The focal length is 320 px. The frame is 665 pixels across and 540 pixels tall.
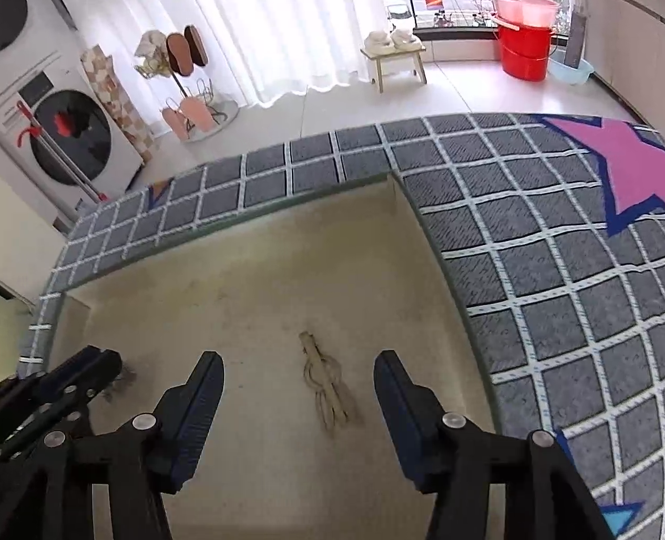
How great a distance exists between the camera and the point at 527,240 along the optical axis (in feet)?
0.589

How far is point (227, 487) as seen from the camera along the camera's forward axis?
13.5 cm

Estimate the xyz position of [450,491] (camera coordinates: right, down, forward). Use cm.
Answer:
(2.7, 4.6, 5.3)

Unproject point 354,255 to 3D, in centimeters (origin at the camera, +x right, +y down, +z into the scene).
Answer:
(1.3, -0.9, 19.9)

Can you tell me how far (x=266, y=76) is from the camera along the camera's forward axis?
146.5cm

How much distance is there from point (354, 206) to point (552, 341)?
0.143 metres

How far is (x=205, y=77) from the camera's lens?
1.425 meters

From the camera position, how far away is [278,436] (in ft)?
0.484

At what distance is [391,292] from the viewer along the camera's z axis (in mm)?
181

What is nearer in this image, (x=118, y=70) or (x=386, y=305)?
(x=386, y=305)

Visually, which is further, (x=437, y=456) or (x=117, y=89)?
(x=117, y=89)

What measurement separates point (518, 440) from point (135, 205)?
376 mm

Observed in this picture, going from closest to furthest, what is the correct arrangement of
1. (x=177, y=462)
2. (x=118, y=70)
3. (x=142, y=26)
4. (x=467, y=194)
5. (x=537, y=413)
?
(x=177, y=462) → (x=537, y=413) → (x=467, y=194) → (x=142, y=26) → (x=118, y=70)

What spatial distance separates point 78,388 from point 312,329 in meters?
0.142

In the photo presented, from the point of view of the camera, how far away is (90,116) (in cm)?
112.5

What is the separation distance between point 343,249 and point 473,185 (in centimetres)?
10.8

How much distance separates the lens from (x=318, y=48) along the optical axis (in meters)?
1.342

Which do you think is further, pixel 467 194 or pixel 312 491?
pixel 467 194

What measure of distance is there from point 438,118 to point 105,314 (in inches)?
13.38

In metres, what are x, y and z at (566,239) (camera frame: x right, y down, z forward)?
(0.155, -0.020, 0.171)

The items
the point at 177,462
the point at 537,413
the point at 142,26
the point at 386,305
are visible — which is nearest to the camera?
the point at 177,462

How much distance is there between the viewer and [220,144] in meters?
1.440

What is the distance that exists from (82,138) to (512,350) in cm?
171.2
